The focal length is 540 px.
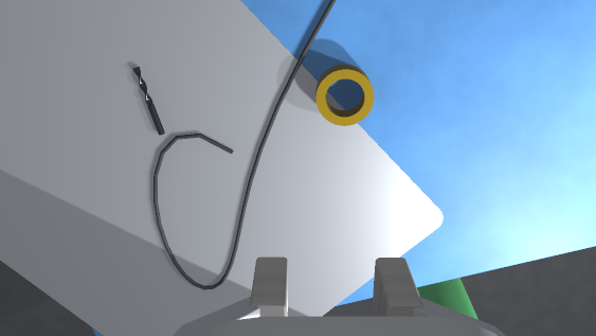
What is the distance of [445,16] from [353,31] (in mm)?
74

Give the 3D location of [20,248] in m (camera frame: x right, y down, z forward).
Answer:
(-0.266, 0.077, 0.522)

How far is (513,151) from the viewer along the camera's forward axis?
474 mm

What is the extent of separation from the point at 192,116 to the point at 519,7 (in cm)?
28.3

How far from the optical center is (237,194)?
1.624 ft

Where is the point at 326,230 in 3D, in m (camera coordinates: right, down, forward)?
(0.027, 0.059, 0.508)

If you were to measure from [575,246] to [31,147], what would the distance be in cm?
51.0

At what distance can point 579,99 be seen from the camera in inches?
17.89

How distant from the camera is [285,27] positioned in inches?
17.20

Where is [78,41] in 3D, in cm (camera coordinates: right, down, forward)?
(-17.8, -10.3, 44.4)

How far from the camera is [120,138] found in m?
0.476

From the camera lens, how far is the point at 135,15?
1.428 ft

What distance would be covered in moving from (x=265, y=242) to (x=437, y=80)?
0.217 metres

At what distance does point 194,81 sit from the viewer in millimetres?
455

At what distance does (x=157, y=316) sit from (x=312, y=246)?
177 millimetres

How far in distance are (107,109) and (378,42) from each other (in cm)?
23.6

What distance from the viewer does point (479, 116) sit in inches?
18.21

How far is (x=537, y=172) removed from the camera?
1.579 ft
